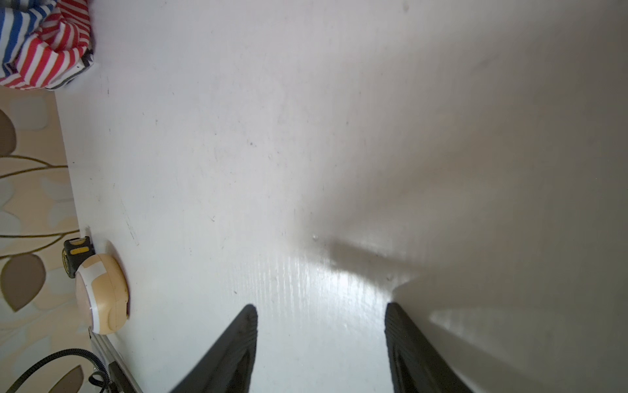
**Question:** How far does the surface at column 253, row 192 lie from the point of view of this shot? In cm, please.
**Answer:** 13.3 cm

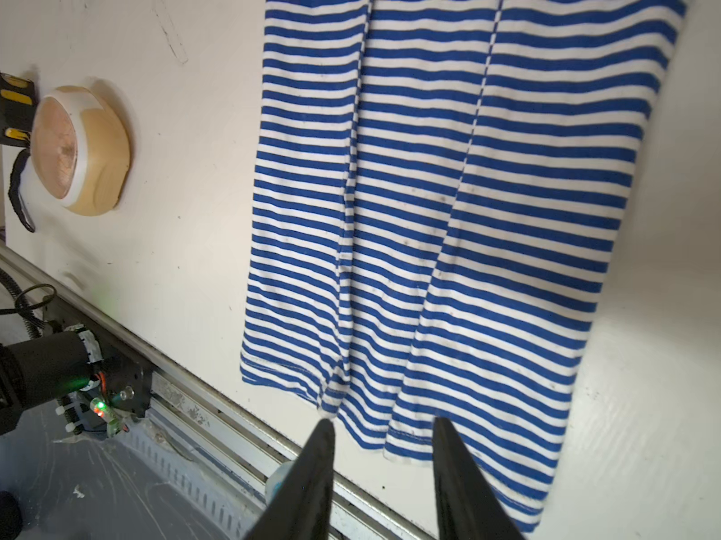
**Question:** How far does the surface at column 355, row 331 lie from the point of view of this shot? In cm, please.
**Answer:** 21.3 cm

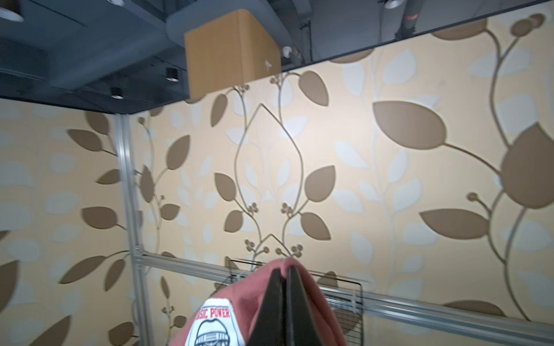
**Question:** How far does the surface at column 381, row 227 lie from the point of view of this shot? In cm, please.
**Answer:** 43.6 cm

